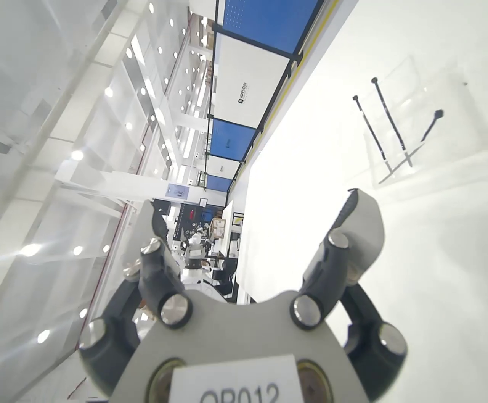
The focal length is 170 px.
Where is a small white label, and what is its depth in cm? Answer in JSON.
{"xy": [270, 379], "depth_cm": 4.2}
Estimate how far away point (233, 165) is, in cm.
402.1
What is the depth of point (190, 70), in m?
4.702
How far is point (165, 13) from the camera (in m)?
3.689
